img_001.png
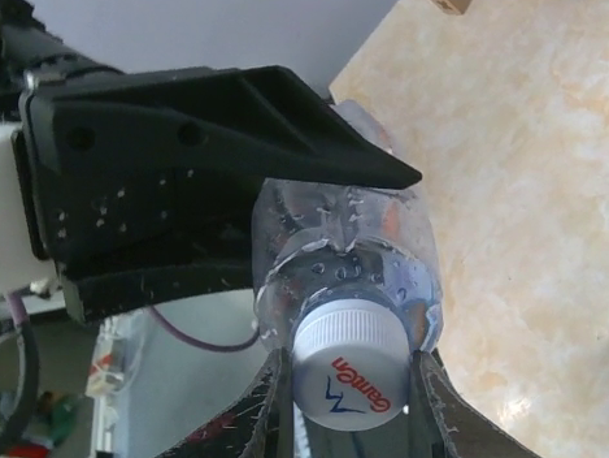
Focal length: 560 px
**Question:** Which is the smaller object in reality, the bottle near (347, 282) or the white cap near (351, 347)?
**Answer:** white cap

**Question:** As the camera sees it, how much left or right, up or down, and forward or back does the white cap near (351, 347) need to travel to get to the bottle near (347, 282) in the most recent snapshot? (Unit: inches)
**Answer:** left: 0.1, then up: 0.6, then forward: 0.9

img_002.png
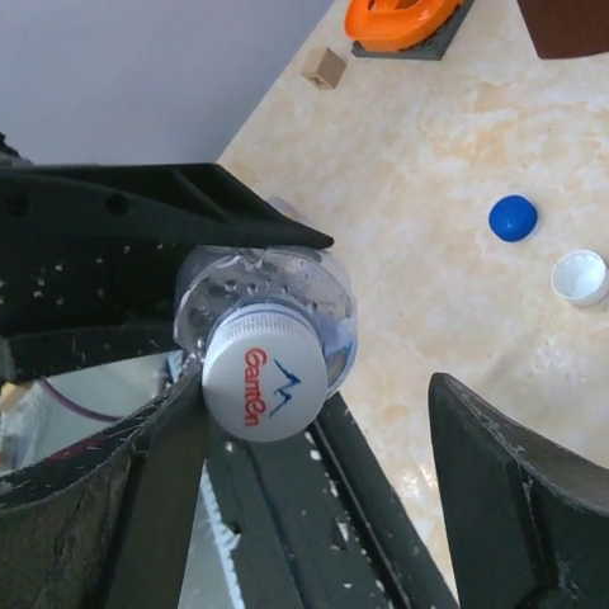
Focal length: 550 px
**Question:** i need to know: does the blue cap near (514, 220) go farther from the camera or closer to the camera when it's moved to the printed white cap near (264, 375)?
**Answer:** closer

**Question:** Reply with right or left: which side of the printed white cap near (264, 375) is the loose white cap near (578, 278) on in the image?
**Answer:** right

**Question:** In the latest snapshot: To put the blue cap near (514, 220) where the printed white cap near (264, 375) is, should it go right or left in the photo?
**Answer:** left

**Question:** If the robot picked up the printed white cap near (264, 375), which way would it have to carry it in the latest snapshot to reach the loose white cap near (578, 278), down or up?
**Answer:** up

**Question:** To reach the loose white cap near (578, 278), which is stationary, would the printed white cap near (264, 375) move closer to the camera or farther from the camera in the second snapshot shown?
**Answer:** farther

